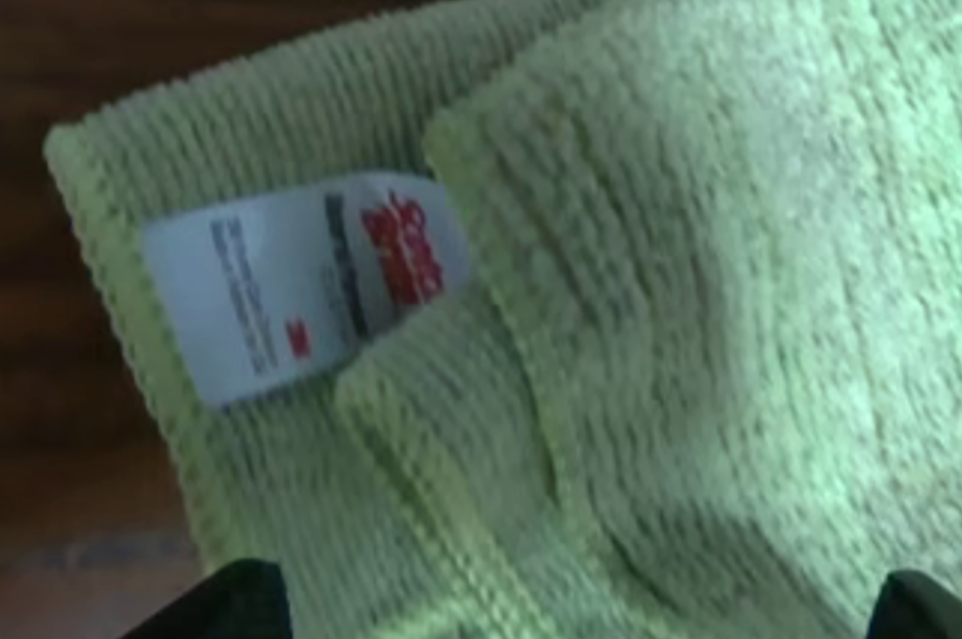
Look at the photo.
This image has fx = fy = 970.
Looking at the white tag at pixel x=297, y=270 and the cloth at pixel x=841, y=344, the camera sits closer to the white tag.
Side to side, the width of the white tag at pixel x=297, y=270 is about 2 centimetres.
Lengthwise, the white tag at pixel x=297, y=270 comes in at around 3 centimetres.
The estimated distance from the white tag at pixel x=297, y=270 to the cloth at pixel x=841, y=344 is 7 centimetres.
